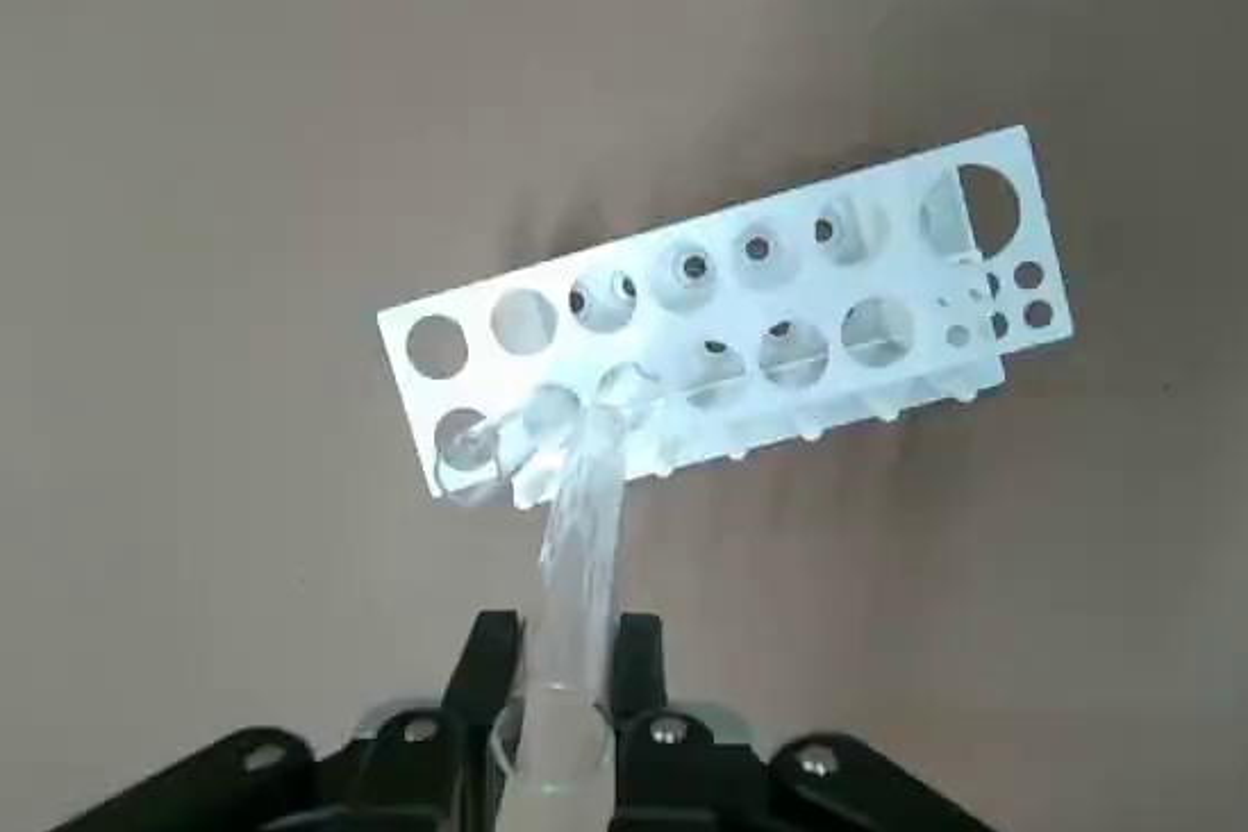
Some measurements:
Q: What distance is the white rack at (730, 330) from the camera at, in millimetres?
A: Approximately 291 mm
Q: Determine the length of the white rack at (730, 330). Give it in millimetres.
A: Approximately 221 mm
